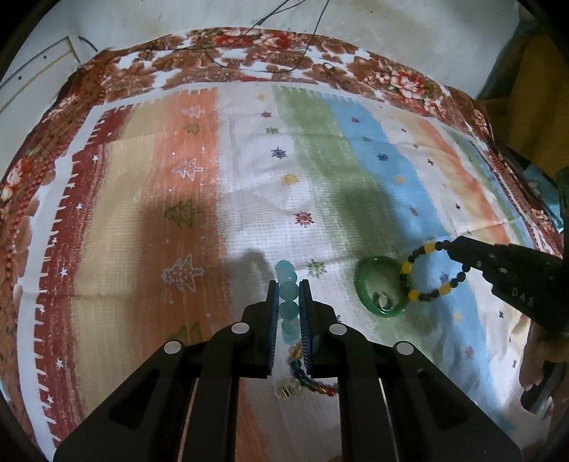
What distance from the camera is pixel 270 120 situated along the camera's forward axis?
1.101 ft

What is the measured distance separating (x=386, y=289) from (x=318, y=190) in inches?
5.83

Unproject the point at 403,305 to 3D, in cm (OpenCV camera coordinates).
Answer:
(13.3, 8.1, 21.8)

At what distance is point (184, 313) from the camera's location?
172 mm

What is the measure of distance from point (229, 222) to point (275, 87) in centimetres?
35.9

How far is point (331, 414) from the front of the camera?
0.147 metres

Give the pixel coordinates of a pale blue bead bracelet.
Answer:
(287, 296)

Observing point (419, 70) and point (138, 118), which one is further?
point (419, 70)

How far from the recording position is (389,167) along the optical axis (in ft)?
1.114

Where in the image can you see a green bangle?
[380, 284]

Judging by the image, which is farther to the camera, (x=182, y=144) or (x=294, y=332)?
(x=182, y=144)

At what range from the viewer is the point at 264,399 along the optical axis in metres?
0.146

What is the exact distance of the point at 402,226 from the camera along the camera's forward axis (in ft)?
0.912

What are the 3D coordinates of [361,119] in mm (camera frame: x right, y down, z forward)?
(160, -250, 409)

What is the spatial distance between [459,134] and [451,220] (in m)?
0.629

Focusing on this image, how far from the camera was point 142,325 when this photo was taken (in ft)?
0.507

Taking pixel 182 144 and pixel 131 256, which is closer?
pixel 131 256

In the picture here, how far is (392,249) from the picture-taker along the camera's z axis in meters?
0.255

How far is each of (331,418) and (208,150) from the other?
0.346 meters
